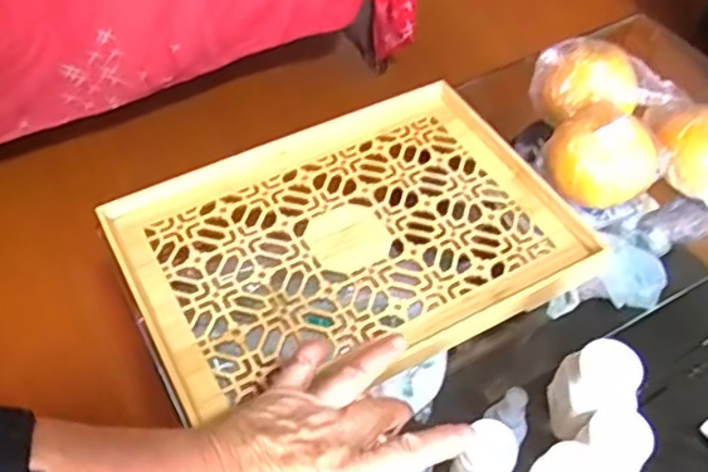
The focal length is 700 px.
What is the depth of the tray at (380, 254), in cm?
54.6
